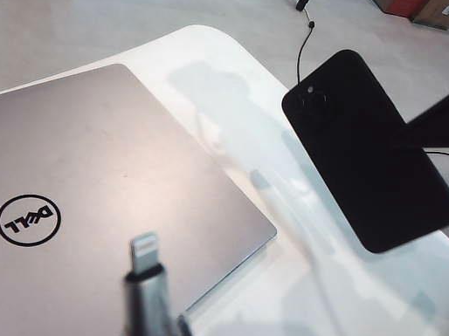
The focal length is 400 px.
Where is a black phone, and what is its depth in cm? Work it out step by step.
Pixel: (395, 199)
Edge pixels: (313, 72), (419, 237)
Apparent size = √((419 − 313)² + (237 − 72)²) = 196 px
True size ≈ 15.6 cm
Distance from the camera = focal length × true size ÷ apparent size = 400 × 15.6 ÷ 196 = 31.8 cm
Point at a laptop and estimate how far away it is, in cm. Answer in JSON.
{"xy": [37, 179], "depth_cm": 29.2}
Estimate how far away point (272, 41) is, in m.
1.938
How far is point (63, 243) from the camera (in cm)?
27.0
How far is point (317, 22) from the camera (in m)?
2.214
